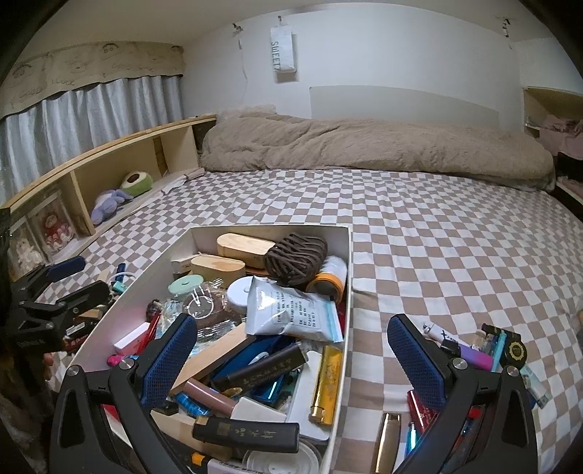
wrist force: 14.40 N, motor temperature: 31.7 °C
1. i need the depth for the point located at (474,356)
The depth is 0.187 m.
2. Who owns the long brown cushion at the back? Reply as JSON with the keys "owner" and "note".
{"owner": null, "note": "The photo can't show who owns the cushion."}
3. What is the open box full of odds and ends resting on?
The box is resting on a bed with a checkered cover.
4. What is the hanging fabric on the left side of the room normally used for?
Covering a window
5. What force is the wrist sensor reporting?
The wrist sensor is reporting a force of 14.40 N.
